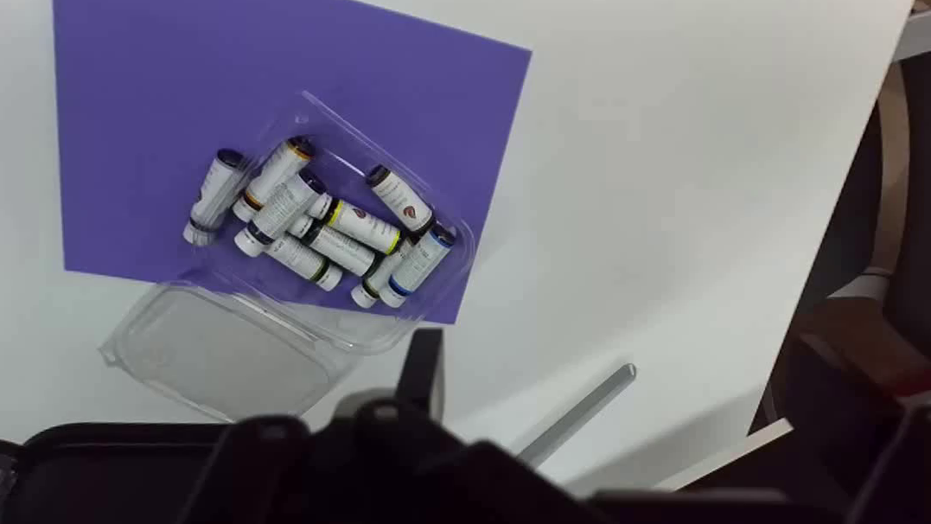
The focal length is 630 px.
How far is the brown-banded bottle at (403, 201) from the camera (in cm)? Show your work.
True size ≈ 6.2 cm
Edges: (372, 171), (428, 226)
Size in the image = √((428 − 372)² + (226 − 171)²) = 78 px
Depth = focal length × true size ÷ size in the image = 630 × 6.2 ÷ 78 = 50.1 cm
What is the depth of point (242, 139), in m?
0.485
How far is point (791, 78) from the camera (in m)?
0.539
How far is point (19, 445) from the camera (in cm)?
59.2
